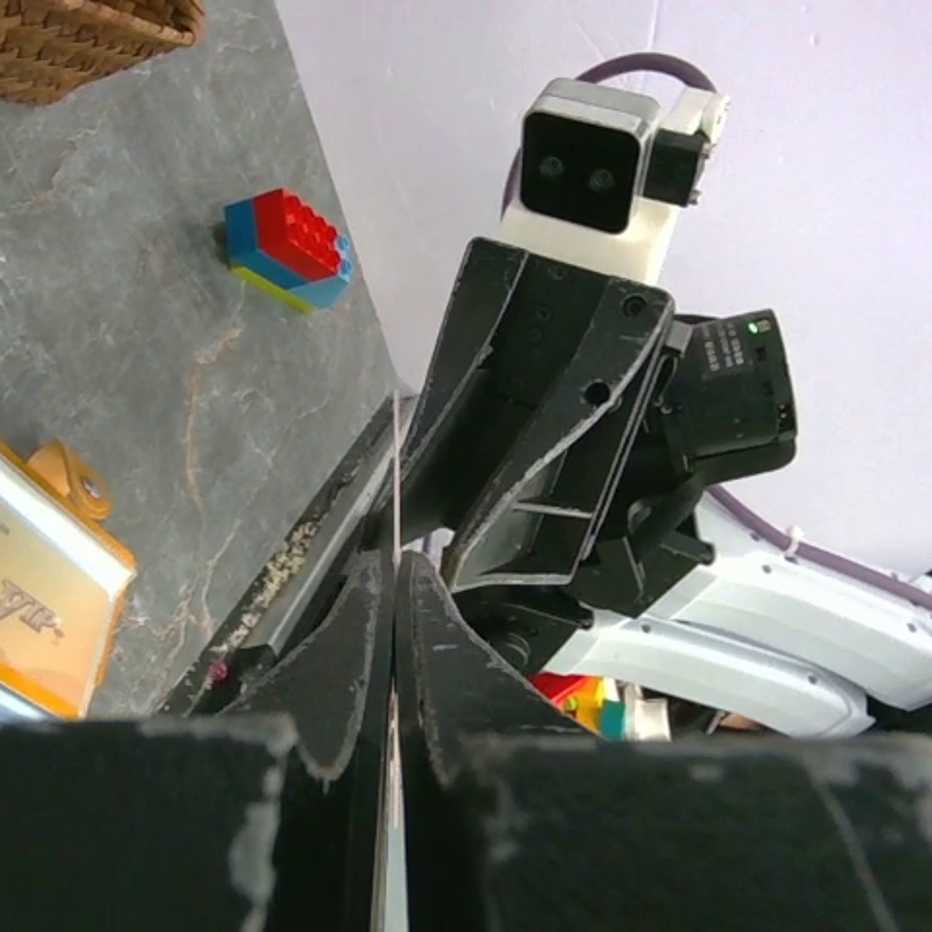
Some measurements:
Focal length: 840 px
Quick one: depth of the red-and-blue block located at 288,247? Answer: The range from the camera to the red-and-blue block located at 288,247 is 47.1 cm.
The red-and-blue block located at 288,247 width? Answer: The red-and-blue block located at 288,247 is roughly 5.4 cm across.
